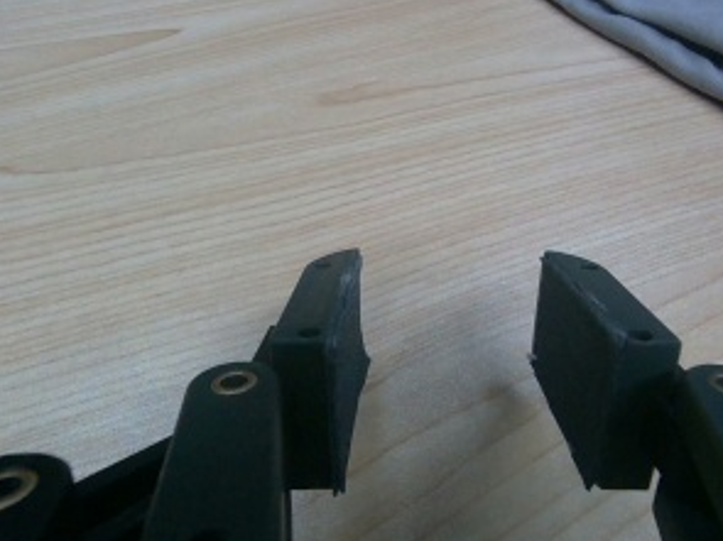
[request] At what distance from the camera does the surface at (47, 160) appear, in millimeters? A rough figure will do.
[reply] 158 millimetres
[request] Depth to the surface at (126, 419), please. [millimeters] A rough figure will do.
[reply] 113 millimetres
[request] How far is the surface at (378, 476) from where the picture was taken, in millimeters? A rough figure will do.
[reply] 104 millimetres
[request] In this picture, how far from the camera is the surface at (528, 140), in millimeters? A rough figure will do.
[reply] 155 millimetres
